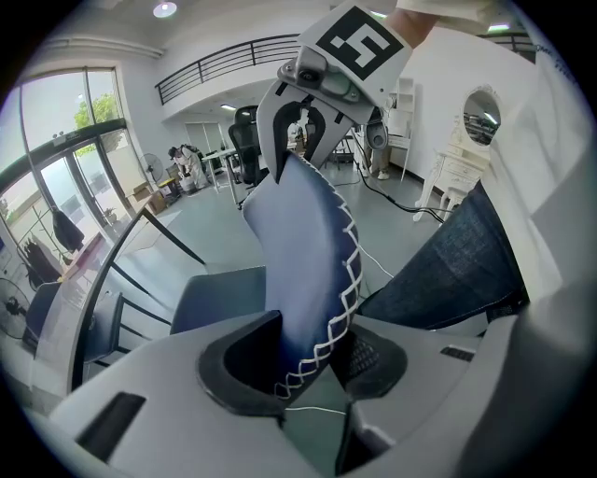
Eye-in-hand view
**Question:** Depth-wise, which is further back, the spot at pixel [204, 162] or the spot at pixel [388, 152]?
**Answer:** the spot at pixel [204, 162]

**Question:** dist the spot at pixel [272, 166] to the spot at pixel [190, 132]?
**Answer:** 21.6ft

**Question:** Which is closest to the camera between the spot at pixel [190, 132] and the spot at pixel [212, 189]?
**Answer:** the spot at pixel [212, 189]

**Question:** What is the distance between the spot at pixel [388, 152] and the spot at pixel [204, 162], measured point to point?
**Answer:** 14.1ft

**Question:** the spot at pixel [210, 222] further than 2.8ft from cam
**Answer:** yes

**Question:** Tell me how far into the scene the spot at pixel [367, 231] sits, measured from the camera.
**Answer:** 4.1ft

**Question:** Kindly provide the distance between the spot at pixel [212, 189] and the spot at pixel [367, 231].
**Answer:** 10.7ft

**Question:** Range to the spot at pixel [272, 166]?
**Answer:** 0.5ft

